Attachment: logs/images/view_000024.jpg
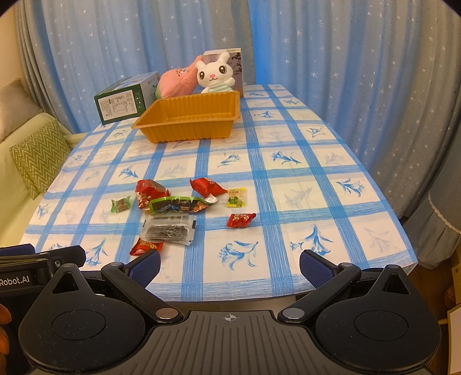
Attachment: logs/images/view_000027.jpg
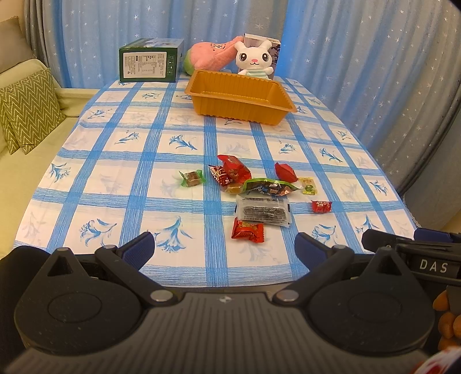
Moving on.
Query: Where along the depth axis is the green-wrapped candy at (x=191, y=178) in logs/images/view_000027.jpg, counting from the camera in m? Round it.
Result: 0.35 m
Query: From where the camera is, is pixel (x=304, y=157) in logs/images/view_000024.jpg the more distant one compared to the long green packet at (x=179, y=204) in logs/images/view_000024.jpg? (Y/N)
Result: Y
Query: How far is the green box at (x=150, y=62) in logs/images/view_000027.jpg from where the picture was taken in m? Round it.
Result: 0.60 m
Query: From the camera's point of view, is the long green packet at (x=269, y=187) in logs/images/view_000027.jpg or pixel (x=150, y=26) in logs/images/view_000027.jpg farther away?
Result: pixel (x=150, y=26) in logs/images/view_000027.jpg
